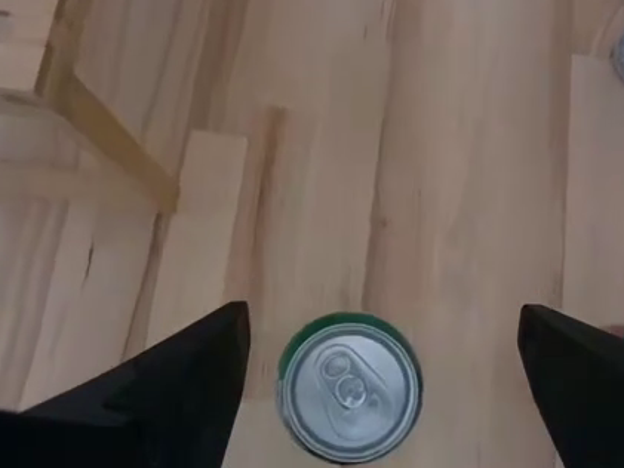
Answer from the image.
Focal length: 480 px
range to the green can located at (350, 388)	190 millimetres
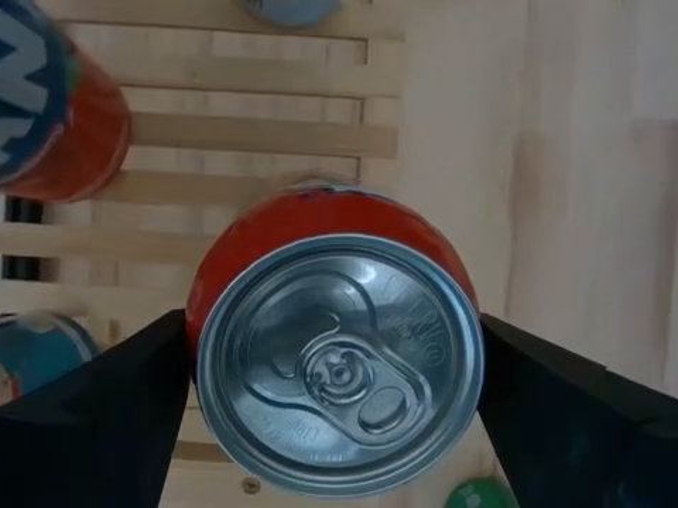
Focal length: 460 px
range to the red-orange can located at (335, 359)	87 millimetres
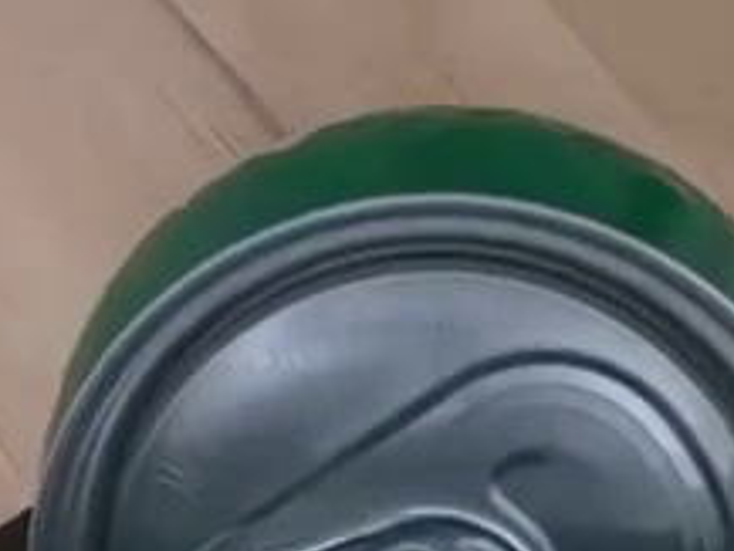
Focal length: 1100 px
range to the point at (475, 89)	185 millimetres
